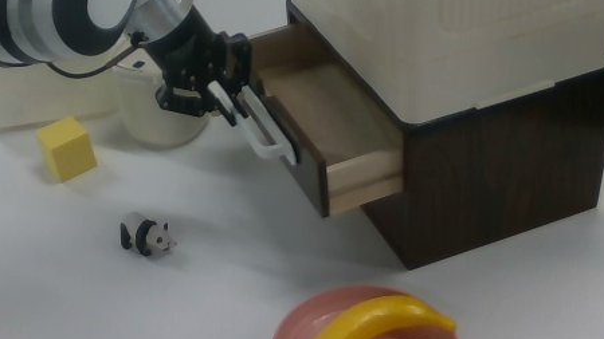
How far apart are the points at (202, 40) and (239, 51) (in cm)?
6.6
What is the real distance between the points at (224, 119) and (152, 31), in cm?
18.4
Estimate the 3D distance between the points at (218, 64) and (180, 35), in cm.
8.2
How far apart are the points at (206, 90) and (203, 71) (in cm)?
2.3
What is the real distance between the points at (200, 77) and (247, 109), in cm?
8.5
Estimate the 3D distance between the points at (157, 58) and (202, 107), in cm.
10.1
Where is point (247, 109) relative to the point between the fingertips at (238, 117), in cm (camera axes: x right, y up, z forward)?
1.1, 1.0, -1.2
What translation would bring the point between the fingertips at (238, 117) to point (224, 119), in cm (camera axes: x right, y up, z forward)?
-1.7, -0.3, -1.3
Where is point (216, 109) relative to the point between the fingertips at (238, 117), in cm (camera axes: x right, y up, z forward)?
-2.7, 1.0, -3.3
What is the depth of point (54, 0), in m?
0.735
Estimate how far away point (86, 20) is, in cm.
74.3
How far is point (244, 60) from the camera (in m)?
0.947
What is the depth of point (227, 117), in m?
0.984
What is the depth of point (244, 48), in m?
0.936
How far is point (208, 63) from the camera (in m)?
0.924
